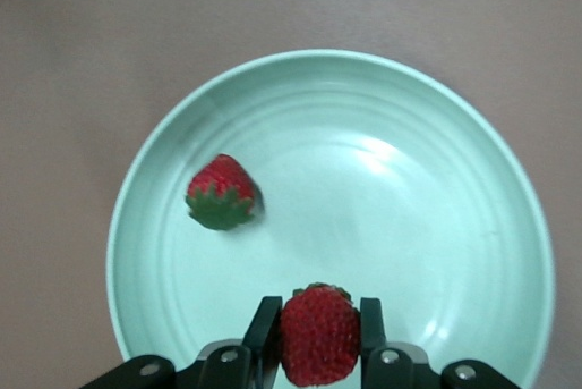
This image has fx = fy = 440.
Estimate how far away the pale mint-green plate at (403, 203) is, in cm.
19.4
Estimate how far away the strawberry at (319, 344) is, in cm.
13.9
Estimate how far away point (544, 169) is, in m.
0.202
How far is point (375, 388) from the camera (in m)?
0.100
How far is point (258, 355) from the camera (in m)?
0.124
